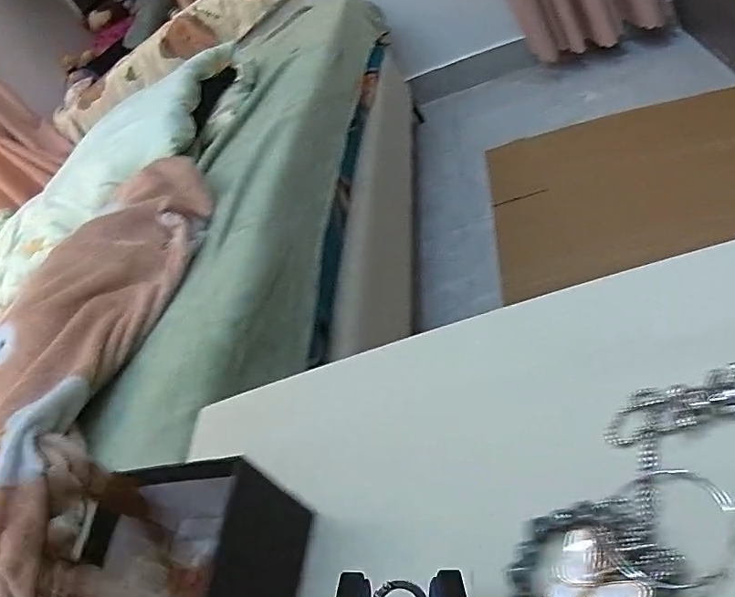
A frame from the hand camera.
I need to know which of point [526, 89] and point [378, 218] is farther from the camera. point [526, 89]
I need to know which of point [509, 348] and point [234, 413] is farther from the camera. point [234, 413]
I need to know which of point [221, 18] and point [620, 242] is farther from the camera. point [221, 18]
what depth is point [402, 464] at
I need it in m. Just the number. 0.260
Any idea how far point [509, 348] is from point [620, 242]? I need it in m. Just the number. 0.745
